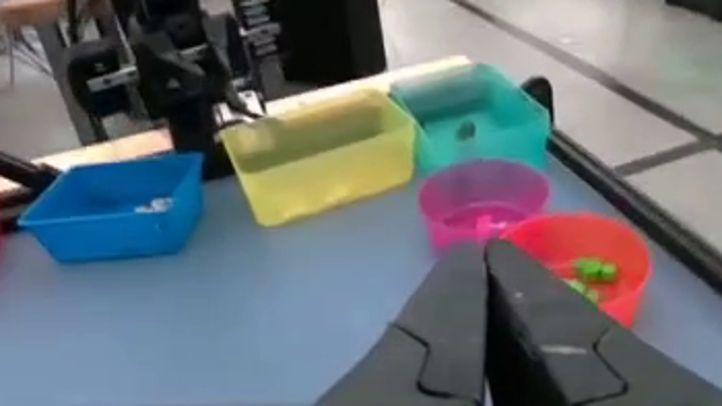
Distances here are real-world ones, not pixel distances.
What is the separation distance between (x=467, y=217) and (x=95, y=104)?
0.340 meters

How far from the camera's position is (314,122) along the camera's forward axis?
0.773m

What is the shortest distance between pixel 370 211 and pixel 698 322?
0.320m

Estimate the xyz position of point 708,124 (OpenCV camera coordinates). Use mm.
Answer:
(1261, -283, 2327)

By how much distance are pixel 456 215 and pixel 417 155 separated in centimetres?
10.4

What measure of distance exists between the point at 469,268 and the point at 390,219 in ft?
1.845

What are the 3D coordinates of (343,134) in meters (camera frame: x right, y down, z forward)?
(-0.019, -0.080, 0.787)

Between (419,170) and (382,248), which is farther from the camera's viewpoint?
(419,170)

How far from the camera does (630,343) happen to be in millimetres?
69

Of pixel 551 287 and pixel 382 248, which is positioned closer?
pixel 551 287

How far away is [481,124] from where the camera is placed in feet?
2.596

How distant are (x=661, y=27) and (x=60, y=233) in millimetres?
3242

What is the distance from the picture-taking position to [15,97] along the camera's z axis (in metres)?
3.596

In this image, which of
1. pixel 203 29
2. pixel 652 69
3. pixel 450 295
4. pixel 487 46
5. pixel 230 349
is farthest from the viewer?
pixel 487 46

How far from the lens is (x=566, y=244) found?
54.3 centimetres

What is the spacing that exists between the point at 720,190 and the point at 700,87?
2.578 feet

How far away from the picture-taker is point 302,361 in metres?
0.516

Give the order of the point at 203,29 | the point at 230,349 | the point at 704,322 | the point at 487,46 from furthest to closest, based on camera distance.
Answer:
the point at 487,46 > the point at 203,29 > the point at 230,349 > the point at 704,322

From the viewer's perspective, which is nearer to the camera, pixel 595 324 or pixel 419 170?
pixel 595 324

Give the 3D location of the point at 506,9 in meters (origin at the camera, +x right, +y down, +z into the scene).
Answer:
(0.845, -1.125, 3.789)

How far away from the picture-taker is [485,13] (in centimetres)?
377.9

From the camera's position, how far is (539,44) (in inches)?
127.72

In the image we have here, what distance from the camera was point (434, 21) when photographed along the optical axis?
3798 mm
